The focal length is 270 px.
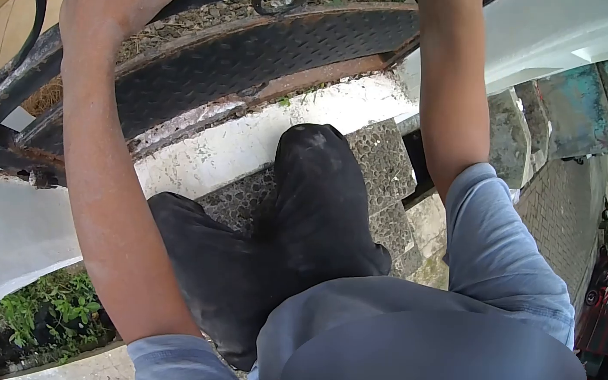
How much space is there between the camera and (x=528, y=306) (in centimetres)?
15.2

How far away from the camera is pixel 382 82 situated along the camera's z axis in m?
0.718

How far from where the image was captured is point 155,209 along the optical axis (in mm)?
415

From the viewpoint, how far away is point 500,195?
0.221m

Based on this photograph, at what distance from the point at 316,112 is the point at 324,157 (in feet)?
0.678

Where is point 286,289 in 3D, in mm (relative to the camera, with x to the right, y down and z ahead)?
(-31, 179, 456)

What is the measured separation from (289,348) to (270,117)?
1.619 ft

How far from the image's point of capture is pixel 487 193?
0.228m

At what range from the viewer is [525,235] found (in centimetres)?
19.9

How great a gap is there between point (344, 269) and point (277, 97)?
0.425m

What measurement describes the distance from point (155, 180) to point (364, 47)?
0.539 metres

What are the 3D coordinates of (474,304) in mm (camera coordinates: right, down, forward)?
(168, 112, 204)

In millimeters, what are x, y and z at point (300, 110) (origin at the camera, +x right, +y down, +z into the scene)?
(-8, -196, 633)

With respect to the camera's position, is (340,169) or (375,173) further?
(375,173)

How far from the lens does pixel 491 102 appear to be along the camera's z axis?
4.875 ft

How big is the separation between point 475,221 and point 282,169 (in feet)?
1.192

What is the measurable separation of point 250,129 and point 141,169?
10.60 inches

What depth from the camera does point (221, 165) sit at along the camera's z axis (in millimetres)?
566

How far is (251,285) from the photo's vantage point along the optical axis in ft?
1.448
